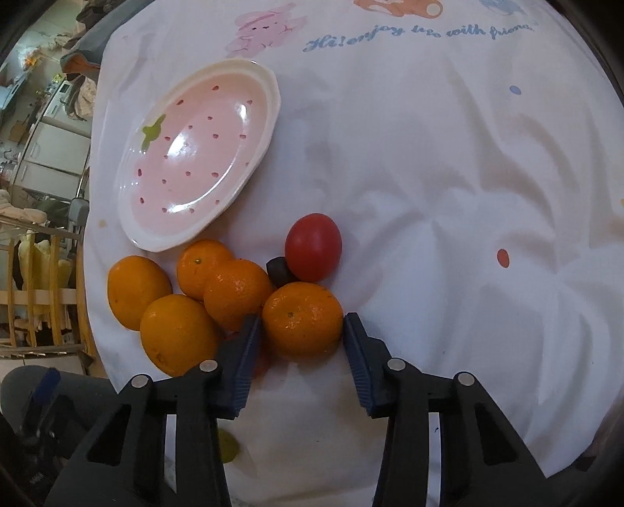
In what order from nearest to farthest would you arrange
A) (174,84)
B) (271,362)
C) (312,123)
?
(271,362), (312,123), (174,84)

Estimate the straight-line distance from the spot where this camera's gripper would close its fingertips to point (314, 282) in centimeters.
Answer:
2.5

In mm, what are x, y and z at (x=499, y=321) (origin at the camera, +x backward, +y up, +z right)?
(-88, -31, 99)

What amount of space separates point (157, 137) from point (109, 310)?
0.20m

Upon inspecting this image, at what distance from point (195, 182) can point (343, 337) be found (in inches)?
6.95

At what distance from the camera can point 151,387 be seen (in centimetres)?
6.3

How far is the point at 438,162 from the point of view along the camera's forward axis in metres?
0.12

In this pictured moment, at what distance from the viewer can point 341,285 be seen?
134 millimetres

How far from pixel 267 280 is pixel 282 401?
0.07 metres

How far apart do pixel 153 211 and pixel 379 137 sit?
0.21 m

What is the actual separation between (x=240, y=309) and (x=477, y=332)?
0.413 feet

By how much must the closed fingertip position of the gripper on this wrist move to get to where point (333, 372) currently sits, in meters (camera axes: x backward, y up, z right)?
(0.010, -0.025, 0.015)

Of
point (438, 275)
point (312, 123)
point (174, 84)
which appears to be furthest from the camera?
point (174, 84)

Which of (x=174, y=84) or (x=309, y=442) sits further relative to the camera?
(x=174, y=84)

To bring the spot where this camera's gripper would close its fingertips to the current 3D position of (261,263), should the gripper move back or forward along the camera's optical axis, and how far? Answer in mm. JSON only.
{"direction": "forward", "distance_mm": 29}

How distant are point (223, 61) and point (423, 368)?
11.86 inches

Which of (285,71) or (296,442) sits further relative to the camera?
(285,71)

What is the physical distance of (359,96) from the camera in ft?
0.46

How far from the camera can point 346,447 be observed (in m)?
0.11

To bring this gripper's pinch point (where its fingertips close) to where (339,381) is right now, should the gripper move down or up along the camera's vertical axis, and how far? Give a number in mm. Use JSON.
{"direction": "down", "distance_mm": 29}

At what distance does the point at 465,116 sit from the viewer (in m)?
0.11

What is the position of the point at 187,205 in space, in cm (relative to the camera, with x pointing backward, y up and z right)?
(-19.1, 4.7, -10.1)

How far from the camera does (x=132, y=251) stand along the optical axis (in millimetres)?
201

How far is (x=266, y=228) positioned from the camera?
6.29 inches

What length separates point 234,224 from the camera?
0.17m

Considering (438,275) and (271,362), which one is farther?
(271,362)

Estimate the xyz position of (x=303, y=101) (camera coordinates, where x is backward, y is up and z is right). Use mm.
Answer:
(-157, 122, 1)
